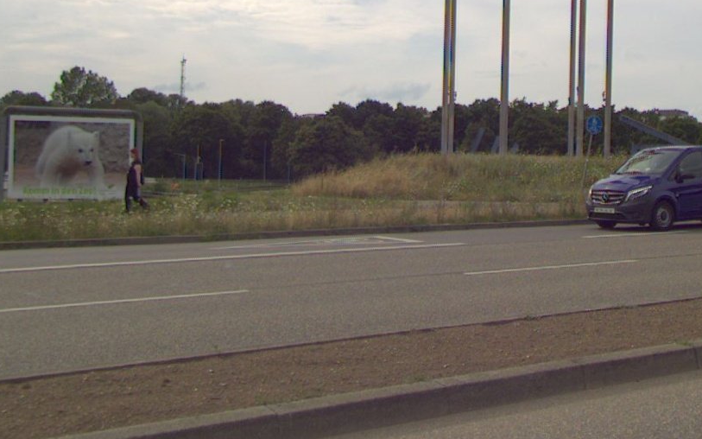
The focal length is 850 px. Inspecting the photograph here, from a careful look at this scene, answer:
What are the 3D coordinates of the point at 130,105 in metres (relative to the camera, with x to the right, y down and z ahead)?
(-14.32, -7.18, 55.76)

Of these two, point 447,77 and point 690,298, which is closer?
point 690,298

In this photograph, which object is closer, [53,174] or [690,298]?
[690,298]

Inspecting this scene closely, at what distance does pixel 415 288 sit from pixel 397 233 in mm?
7315

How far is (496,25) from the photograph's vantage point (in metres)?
36.9

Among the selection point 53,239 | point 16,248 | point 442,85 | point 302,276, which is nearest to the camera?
point 302,276

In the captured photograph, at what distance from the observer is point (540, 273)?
10.3m

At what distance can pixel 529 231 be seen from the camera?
16625 mm

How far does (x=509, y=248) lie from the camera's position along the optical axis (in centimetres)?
1325

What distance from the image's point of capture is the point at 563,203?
22010mm

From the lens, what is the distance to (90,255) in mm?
13187

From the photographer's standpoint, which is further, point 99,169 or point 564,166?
point 99,169

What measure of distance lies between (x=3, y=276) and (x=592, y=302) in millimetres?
7042

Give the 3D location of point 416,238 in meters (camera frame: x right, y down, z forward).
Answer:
(1.18, 0.32, 15.12)

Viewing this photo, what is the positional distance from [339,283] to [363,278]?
17.4 inches

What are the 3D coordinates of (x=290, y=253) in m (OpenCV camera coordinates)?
(-0.91, 0.48, 13.11)

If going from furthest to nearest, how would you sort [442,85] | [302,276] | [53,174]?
1. [53,174]
2. [442,85]
3. [302,276]

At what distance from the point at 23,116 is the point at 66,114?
250 cm

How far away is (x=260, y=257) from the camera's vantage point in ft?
40.1

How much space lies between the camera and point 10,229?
16.8 metres

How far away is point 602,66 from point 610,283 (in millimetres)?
32786

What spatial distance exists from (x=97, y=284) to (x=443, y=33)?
31.9m

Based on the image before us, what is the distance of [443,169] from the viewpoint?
33778mm
